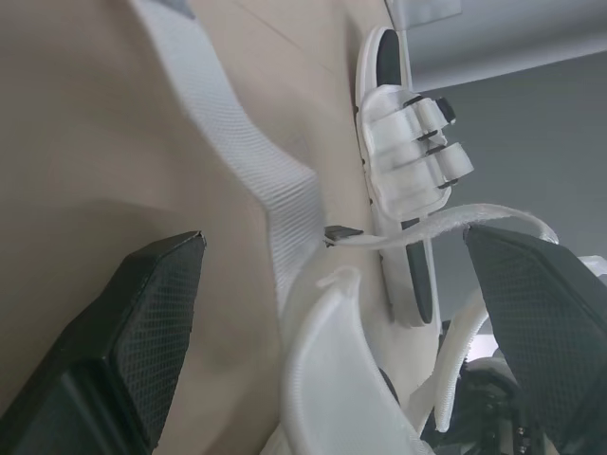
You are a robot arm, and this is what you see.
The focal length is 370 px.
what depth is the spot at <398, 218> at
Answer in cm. 32.1 centimetres
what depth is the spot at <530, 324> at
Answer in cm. 7.3 centimetres
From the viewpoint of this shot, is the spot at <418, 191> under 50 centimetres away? yes
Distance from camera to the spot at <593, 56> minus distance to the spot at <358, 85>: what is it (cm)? 53.8 centimetres
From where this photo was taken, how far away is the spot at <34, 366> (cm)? 7.1 centimetres
